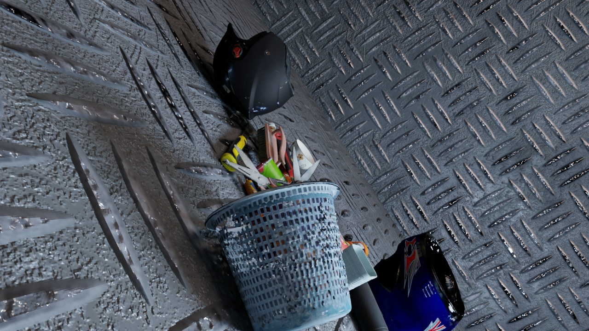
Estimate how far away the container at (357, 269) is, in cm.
104.7
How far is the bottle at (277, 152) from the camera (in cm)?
121.4
